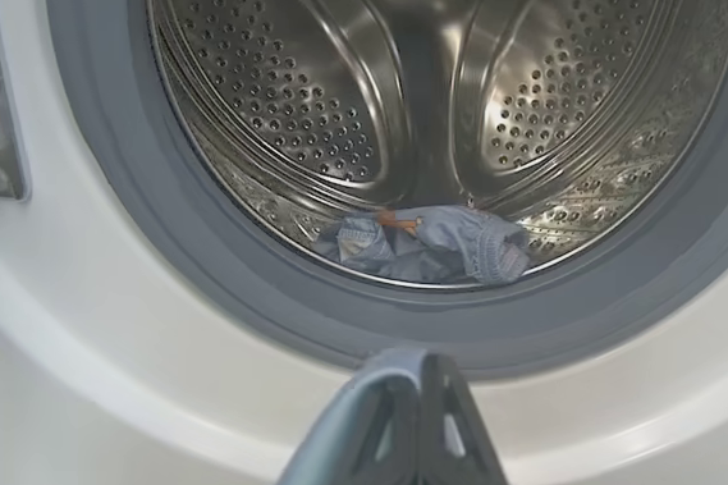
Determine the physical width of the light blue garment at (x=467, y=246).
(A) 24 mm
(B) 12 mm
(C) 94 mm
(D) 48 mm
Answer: D
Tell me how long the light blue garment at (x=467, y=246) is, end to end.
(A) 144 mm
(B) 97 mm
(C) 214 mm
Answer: A
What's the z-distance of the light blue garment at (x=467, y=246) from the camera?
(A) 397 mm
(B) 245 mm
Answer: A
